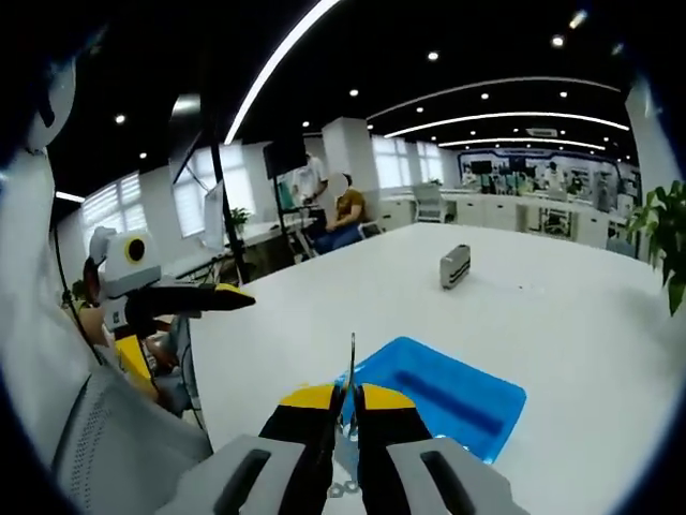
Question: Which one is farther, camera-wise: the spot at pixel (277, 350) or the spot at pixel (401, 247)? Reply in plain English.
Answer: The spot at pixel (401, 247), it's more distant.

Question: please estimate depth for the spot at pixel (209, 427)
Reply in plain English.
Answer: Looks like 0.20 meters.

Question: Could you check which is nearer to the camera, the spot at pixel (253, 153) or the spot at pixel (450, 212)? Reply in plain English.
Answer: The spot at pixel (450, 212) is the nearer one.

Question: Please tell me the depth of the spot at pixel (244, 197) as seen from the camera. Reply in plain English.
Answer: The camera is 3.76 meters from the spot at pixel (244, 197).

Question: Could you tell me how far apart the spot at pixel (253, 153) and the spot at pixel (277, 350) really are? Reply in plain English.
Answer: About 4.44 meters, straight-line.

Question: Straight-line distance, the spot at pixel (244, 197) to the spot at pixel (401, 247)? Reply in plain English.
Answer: 3.86 meters

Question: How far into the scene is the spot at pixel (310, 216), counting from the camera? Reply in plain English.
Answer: Somewhere near 2.42 meters.

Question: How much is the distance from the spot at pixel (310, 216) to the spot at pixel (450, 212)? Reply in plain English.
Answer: Estimated: 1.77 meters.

